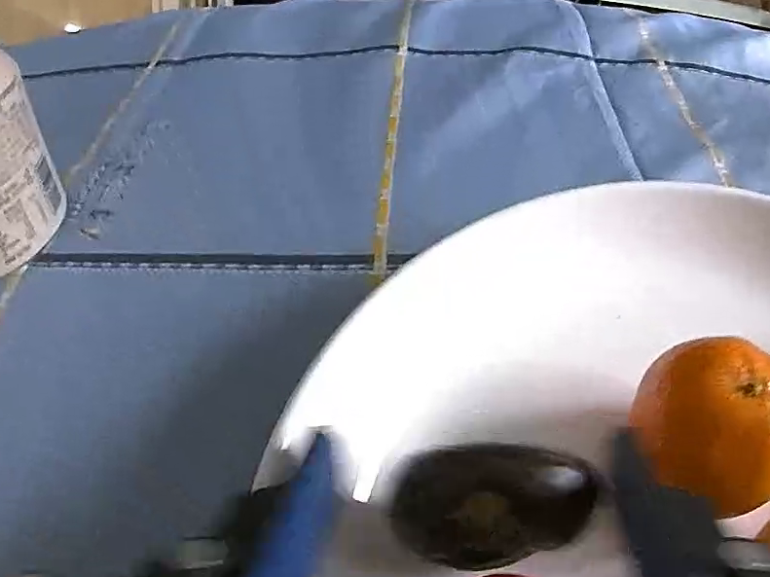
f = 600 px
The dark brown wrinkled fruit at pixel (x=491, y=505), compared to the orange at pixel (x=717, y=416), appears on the left side in the image.
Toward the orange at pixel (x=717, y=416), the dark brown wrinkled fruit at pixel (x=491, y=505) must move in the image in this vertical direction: up.
